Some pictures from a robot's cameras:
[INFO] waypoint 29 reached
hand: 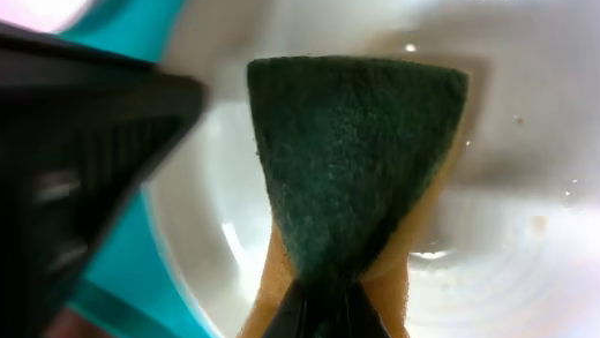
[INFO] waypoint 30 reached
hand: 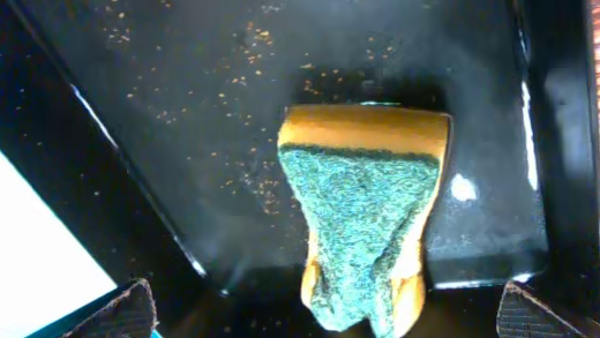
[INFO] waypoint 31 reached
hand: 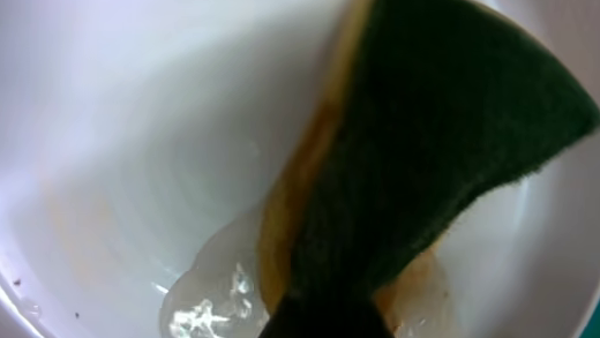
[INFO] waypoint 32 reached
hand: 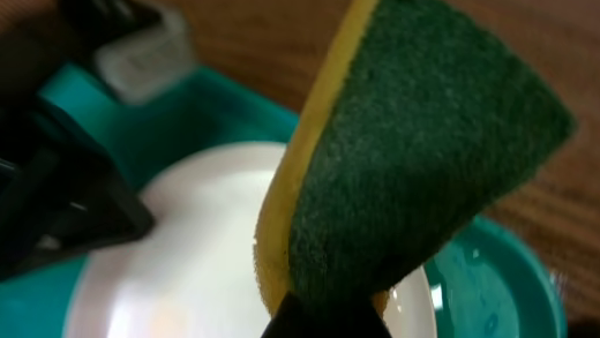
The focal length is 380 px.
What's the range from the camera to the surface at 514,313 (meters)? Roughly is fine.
0.17 m

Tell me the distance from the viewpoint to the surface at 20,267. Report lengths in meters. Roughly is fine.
0.15 m

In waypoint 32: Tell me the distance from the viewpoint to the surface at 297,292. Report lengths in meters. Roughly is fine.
0.08 m

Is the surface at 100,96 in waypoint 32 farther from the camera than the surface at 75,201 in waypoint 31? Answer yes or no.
yes

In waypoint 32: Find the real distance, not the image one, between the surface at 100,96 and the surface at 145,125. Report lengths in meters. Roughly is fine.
0.05 m

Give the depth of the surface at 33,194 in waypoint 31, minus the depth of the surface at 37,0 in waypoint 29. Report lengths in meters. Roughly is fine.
-0.10 m

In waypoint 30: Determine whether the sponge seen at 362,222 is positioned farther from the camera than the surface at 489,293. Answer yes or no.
no

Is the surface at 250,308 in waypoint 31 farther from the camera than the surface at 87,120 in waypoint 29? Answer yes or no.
yes

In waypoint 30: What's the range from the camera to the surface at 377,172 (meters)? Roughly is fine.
0.12 m

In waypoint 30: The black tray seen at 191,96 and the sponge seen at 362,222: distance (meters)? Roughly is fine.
0.09 m

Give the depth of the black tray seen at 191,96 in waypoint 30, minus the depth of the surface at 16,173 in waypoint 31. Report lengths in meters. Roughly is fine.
0.04 m

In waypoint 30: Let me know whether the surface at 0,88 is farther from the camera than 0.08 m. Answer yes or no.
yes

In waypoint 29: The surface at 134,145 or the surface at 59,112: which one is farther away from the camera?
the surface at 134,145

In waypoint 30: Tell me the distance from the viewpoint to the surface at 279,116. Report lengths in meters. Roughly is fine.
0.15 m

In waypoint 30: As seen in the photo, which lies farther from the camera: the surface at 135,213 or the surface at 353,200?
the surface at 135,213

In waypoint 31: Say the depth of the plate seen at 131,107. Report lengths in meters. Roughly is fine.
0.11 m

